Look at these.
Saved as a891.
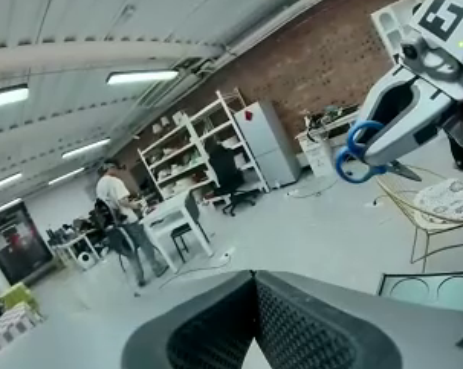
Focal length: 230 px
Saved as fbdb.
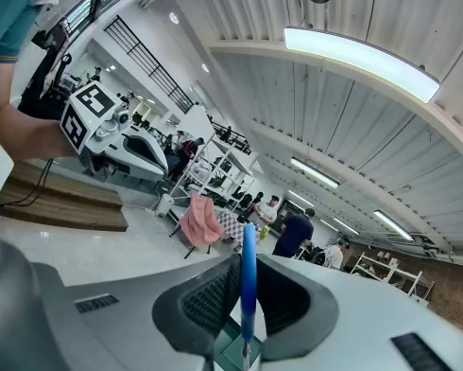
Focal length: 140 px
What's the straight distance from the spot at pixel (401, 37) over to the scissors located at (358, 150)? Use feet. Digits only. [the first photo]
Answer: 13.0
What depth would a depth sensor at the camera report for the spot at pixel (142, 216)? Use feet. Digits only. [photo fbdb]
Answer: 7.9
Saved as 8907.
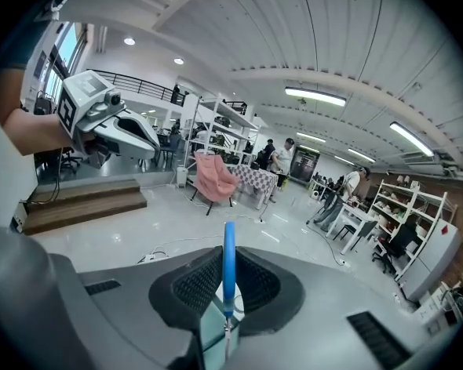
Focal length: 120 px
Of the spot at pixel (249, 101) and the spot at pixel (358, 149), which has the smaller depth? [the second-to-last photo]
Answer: spot at pixel (358, 149)
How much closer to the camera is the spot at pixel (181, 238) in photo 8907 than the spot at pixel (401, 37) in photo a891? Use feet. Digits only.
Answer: 3.9
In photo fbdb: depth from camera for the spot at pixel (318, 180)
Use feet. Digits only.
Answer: 13.6
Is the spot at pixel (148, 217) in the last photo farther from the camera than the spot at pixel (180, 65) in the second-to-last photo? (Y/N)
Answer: N
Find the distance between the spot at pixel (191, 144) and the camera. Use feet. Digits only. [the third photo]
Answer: 9.1
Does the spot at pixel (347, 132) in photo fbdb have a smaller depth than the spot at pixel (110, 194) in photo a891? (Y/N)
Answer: Y
